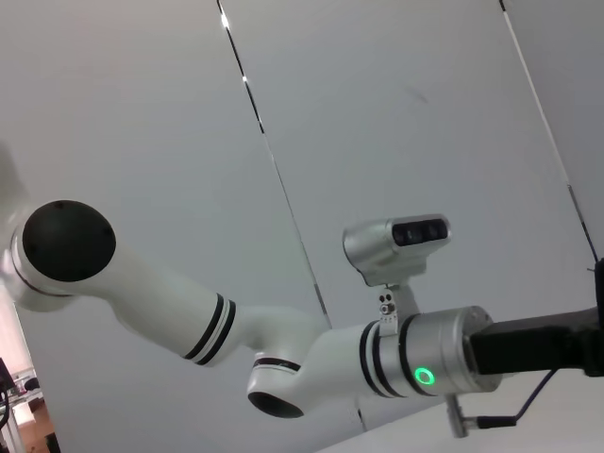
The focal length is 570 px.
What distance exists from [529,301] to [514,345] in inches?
19.67

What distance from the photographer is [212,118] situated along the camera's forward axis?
87.1 centimetres

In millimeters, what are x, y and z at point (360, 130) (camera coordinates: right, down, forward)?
(81, -149, 879)

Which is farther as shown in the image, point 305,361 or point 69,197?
point 69,197

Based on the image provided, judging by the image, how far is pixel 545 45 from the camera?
0.84 meters

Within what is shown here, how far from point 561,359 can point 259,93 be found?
23.92 inches

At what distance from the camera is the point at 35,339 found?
840 mm

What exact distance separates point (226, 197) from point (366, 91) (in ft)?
0.89

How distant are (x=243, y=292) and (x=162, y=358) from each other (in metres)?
0.15

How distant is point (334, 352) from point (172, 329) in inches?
5.72

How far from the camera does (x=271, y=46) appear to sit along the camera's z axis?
2.867ft

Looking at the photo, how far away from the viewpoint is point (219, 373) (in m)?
0.85

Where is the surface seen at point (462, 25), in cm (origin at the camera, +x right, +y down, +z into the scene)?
(23.7, -30.9, 88.3)

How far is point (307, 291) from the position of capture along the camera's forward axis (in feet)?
2.87

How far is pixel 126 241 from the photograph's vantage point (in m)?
0.86

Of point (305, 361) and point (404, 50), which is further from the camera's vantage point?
point (404, 50)

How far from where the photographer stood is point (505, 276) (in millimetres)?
886

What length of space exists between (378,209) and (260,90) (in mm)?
256

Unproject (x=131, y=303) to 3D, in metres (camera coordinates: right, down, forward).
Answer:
(-0.153, 0.066, 0.498)

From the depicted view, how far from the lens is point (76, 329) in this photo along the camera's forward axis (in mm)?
842

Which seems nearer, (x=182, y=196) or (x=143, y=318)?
(x=143, y=318)
